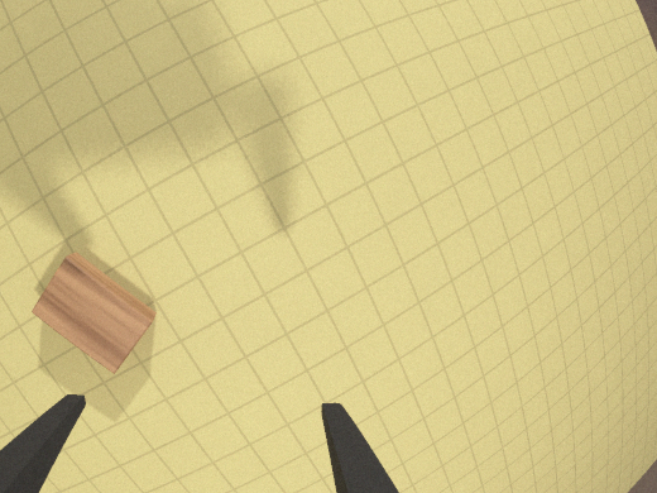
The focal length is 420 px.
Range to the block at 94,312? Round it.

19 cm

What's the depth to point 330,268? Round it.

25 cm

Estimate the distance from the camera to point 361,377. Round it.

27 cm

Work out whether point 612,176 or point 277,201 is the more distant one.

point 612,176

Does the gap between the lens and point 440,180 exceed 40 cm? True or false?

false

Estimate the real-world distance between point 330,268 and point 470,128. Round it.

14 cm

From this vantage point, how far off is point 282,310? Round it.

24 cm

